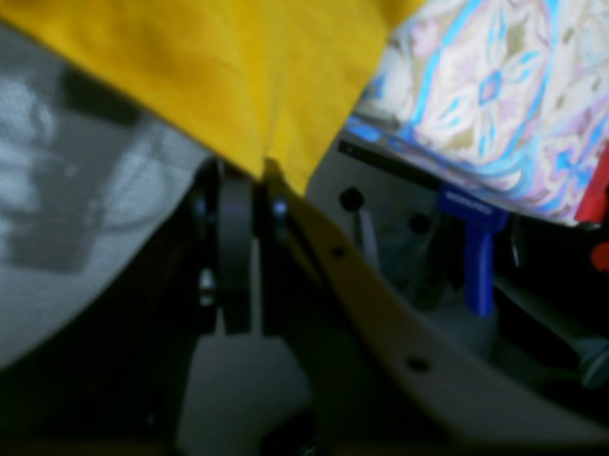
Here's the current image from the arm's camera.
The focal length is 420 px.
Q: Find the distance between the surface at x=17, y=230 and the camera. Answer in centimeters.
A: about 76.3 cm
Q: Find the distance between the surface at x=377, y=87 and the camera. Answer in centimeters.
A: about 14.6 cm
Q: Find the distance between the surface at x=146, y=273 and the camera. Answer in centimeters.
A: about 7.3 cm
Q: Find the distance between the surface at x=117, y=152 and the camera. Answer in centimeters.
A: about 82.5 cm
Q: Find the distance between the surface at x=404, y=317 and the camera. Answer in centimeters.
A: about 6.8 cm
